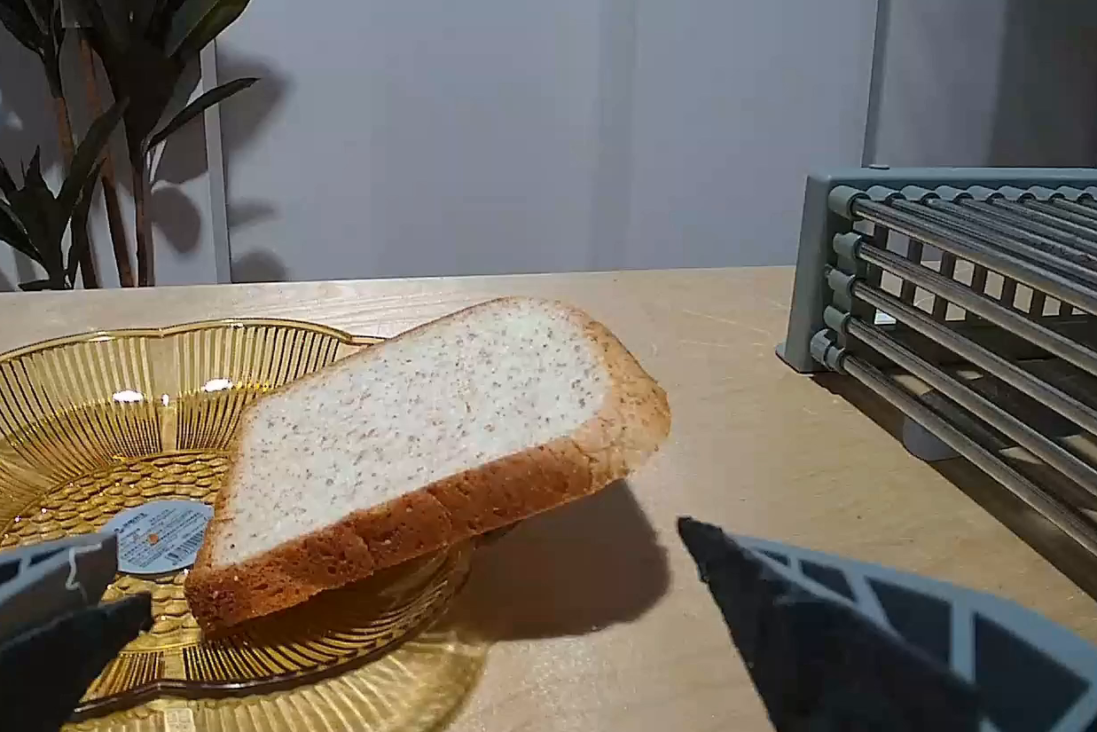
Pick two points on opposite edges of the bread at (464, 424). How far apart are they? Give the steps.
Real size ≈ 12.8 cm
Opposite edges: (214, 518), (636, 361)
Apparent size = √((636 - 214)² + (518 - 361)²) = 450 px
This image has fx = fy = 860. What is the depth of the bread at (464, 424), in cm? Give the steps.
Depth = focal length × real size / apparent size = 860 × 12.8 / 450 = 24.5 cm
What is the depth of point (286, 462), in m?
0.261
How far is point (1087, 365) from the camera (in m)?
0.224
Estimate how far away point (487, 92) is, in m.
1.757
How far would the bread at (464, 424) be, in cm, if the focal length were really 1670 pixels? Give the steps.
Depth = focal length × real size / apparent size = 1670 × 12.8 / 450 = 47.5 cm
